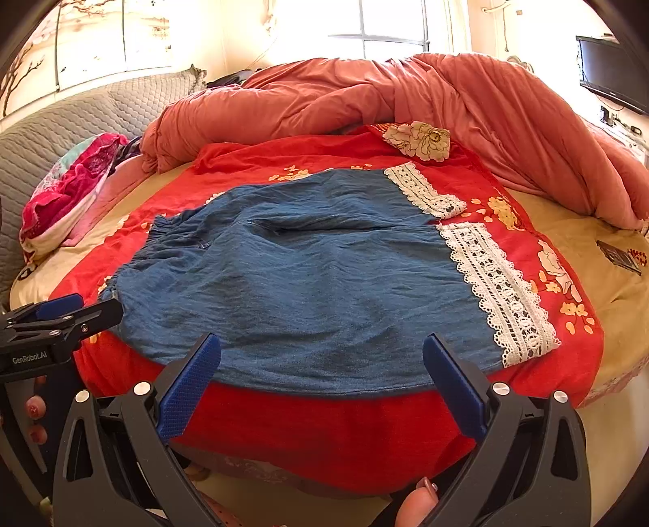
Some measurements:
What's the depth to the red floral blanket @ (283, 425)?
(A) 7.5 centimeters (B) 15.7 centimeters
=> B
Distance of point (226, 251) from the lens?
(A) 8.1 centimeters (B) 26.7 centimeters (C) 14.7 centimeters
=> B
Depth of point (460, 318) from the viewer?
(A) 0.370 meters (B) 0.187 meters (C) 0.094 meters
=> B
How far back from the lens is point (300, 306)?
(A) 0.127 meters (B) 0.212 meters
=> B
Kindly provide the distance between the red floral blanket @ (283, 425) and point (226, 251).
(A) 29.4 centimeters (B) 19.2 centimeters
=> B
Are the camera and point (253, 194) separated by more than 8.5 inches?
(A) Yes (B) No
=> A
